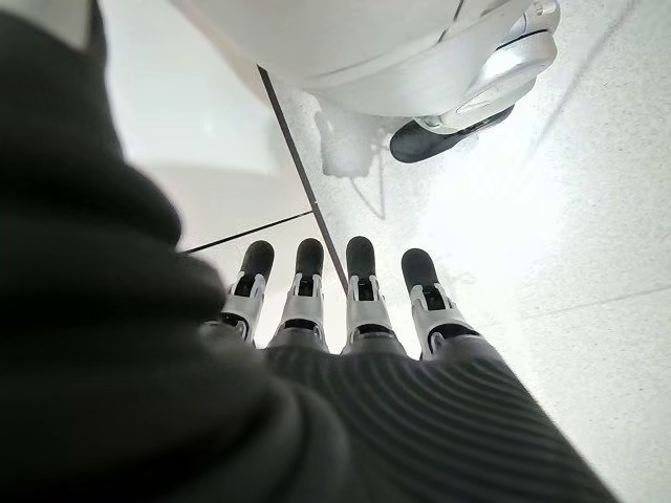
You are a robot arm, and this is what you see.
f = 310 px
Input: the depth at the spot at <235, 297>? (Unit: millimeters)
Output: 106 millimeters
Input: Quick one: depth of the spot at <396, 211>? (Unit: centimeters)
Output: 58.9 centimeters
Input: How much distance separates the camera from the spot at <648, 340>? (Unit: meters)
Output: 0.477 meters
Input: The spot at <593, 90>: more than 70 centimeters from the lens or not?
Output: no
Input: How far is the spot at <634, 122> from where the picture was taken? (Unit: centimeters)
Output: 43.4 centimeters
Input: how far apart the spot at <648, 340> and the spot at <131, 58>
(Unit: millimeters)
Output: 794 millimeters
